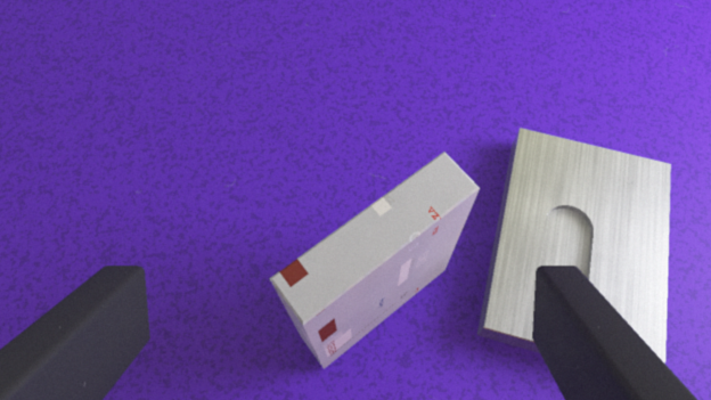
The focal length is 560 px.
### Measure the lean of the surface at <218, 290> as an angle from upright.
about 90°

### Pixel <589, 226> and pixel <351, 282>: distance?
about 16.9 cm

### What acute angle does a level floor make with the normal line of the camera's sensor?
about 66°

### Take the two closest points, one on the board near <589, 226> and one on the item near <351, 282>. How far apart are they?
about 2.4 cm

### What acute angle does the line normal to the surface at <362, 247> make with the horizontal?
about 90°

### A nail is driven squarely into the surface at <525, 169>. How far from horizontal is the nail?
about 90°

